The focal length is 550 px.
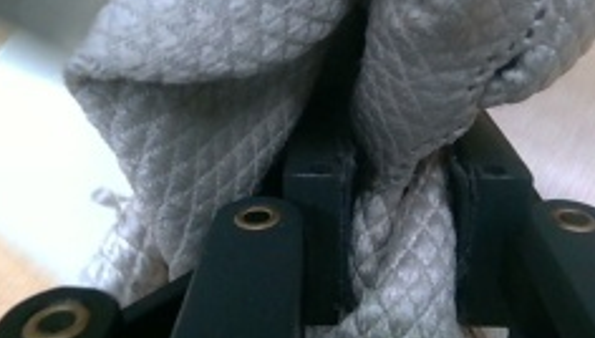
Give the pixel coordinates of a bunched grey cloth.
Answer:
(361,29)

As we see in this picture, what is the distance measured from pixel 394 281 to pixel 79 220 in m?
0.077

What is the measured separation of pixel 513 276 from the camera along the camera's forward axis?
0.075m

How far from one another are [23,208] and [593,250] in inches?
4.53

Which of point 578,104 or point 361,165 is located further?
point 578,104

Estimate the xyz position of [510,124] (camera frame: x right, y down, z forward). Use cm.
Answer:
(4.5, -0.9, 11.2)

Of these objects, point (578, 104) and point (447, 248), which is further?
point (578, 104)

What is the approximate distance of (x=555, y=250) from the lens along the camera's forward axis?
0.064 metres

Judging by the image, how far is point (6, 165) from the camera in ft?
0.435

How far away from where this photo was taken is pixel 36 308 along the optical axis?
0.211 ft

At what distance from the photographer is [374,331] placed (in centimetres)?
7.5

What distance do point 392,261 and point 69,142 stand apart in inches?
3.42

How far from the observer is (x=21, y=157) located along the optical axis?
132 millimetres

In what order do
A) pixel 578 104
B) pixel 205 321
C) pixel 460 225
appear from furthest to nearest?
pixel 578 104 → pixel 460 225 → pixel 205 321

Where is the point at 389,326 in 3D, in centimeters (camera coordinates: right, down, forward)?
(1.2, 2.1, 7.5)

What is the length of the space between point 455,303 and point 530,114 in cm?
5.2

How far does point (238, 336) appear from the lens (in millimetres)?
56

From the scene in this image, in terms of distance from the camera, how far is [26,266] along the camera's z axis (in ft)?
0.402
